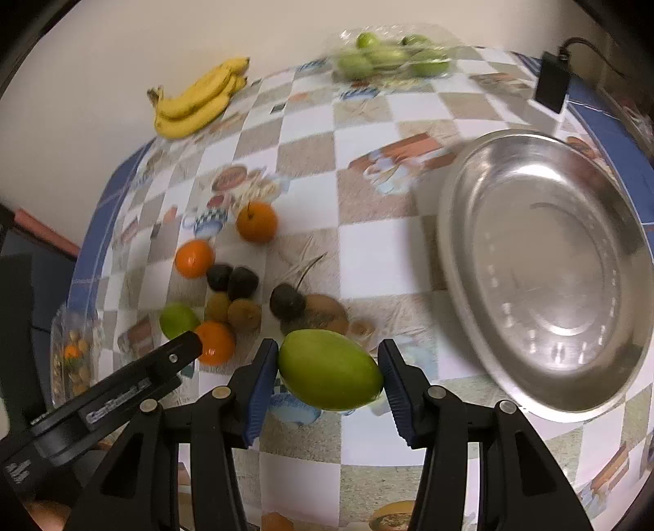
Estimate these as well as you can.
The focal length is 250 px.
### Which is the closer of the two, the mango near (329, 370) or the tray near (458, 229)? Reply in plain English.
In the depth comparison of the mango near (329, 370) and the tray near (458, 229), the closer one is the mango.

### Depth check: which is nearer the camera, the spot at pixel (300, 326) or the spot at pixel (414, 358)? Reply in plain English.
Of the spot at pixel (300, 326) and the spot at pixel (414, 358), the lower depth value goes to the spot at pixel (414, 358).

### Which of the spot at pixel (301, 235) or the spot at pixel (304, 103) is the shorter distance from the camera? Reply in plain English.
Between the spot at pixel (301, 235) and the spot at pixel (304, 103), the one closer to the camera is the spot at pixel (301, 235).

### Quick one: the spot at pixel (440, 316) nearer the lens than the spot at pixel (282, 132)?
Yes.

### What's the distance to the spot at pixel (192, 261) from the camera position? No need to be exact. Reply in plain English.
Along the camera's viewing axis, the spot at pixel (192, 261) is 207mm out.

